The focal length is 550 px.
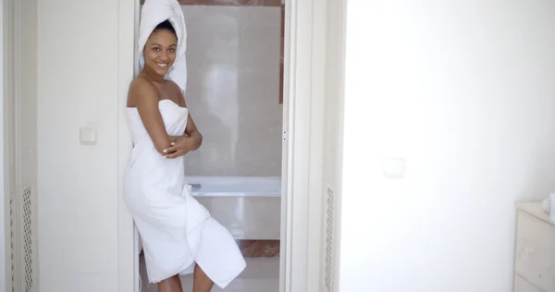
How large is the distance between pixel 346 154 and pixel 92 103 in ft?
3.83

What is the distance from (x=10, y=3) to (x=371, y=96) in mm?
1421

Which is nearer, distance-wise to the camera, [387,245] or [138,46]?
[387,245]

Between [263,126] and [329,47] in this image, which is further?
[263,126]

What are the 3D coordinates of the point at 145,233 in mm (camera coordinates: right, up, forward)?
(-580, -385, 2439)

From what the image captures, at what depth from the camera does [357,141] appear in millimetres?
2021

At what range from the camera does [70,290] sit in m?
2.51

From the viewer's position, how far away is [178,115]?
2438 mm

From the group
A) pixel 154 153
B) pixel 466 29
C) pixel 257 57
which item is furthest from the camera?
pixel 257 57

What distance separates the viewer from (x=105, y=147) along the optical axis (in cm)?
247

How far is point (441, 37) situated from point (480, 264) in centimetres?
87

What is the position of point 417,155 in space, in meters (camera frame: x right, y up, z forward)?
(0.52, -0.04, 2.04)

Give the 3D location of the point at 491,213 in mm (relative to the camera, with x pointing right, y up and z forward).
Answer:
(803, -255, 2078)

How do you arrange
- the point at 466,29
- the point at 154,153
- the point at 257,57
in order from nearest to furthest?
the point at 466,29 → the point at 154,153 → the point at 257,57

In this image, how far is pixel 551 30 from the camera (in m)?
2.04

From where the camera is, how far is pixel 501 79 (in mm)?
2039

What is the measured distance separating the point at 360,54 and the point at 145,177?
3.40 feet

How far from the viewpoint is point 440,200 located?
81.0 inches

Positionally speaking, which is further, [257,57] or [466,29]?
[257,57]

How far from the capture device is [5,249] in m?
2.08

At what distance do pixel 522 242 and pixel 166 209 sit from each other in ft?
4.61

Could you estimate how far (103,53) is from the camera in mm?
2438

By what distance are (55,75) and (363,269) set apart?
1.55 metres
